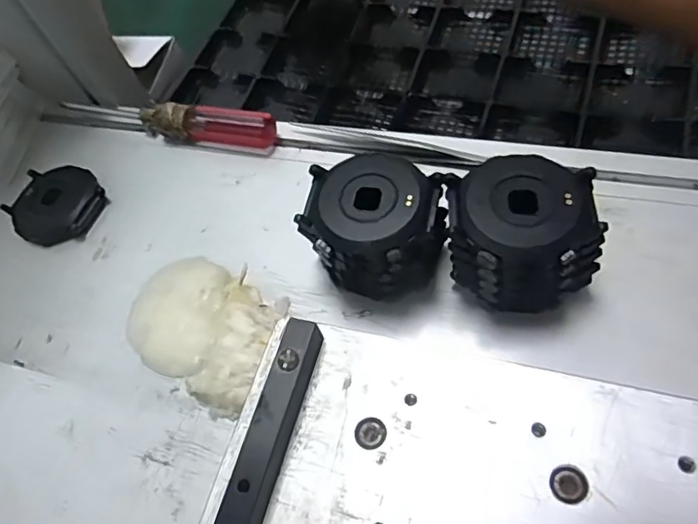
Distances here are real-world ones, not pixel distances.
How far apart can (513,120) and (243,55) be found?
273 millimetres

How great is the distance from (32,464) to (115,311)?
0.079 m

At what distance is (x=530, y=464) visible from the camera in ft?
0.544

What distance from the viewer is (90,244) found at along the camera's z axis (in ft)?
0.966

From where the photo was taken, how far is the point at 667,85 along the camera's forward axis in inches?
17.31

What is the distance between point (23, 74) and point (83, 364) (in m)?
0.202

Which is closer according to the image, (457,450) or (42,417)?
(457,450)

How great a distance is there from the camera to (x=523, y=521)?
15.8cm

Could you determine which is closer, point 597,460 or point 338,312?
point 597,460

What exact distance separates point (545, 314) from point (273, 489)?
12.8cm

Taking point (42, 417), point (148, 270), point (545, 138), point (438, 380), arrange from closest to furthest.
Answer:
point (438, 380) → point (42, 417) → point (148, 270) → point (545, 138)

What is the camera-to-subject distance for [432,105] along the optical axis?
467mm

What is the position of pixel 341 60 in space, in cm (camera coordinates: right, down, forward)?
(-0.7, -18.9, 52.1)

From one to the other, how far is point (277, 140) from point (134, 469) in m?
0.181

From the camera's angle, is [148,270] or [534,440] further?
[148,270]

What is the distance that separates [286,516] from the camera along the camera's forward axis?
0.170 m

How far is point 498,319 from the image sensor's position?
23.3 centimetres

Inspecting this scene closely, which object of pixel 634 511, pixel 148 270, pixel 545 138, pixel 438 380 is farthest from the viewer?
pixel 545 138

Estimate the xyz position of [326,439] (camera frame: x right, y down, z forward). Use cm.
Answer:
(-0.7, 5.8, 18.0)

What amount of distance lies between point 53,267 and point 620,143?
0.398 metres

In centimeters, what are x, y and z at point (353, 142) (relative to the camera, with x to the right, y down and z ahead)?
(0.2, -6.4, 29.7)

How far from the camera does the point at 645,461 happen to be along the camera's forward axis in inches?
6.34

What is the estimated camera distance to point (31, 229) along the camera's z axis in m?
0.297
